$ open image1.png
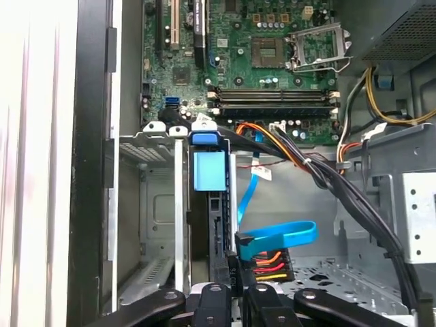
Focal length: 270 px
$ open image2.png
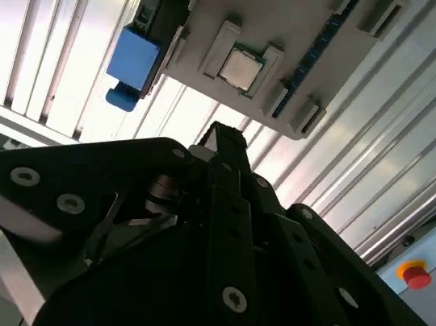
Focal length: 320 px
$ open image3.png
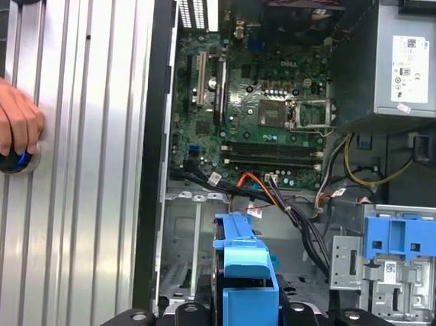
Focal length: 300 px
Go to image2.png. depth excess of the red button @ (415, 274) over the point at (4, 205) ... 34.1 centimeters
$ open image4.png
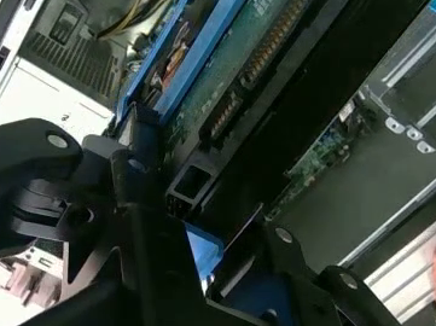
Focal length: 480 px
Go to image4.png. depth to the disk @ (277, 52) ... 11.5 centimeters
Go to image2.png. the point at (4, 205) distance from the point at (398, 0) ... 31.8 centimeters
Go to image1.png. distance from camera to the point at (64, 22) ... 35.8 centimeters
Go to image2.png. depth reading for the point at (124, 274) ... 6.8 centimeters
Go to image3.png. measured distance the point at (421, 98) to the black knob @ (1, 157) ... 57.8 centimeters
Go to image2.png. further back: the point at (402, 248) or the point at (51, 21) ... the point at (402, 248)
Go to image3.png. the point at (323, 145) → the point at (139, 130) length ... 30.3 centimeters
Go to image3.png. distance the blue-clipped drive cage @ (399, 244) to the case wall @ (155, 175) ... 28.1 centimeters
